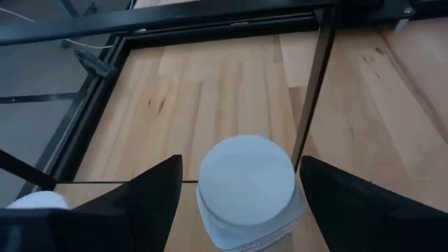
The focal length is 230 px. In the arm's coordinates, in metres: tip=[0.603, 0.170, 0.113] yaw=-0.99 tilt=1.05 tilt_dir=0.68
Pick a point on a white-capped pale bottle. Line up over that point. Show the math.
White-capped pale bottle: pixel (246, 183)
Spot straight below the gripper: (246, 167)
Error right in the image ≈ 0.001 m
Error up in the image ≈ -0.019 m
Image right, in the arm's axes = (cos(yaw), sin(yaw)) = (cos(-0.99), sin(-0.99)) = (0.549, -0.836)
Image up, in the arm's axes = (-sin(yaw), cos(yaw)) = (0.836, 0.549)
Move = error right · image right + error up · image up = 0.001 · (0.549, -0.836) + (-0.019) · (0.836, 0.549) = (-0.015, -0.011) m
Goal = tip + move = (0.603, 0.170) + (-0.015, -0.011) = (0.588, 0.159) m
Distance to move = √((-0.015)² + (-0.011)²) = 0.019 m
Already lined up (within 0.02 m)? 0.019 < 0.02, so yes
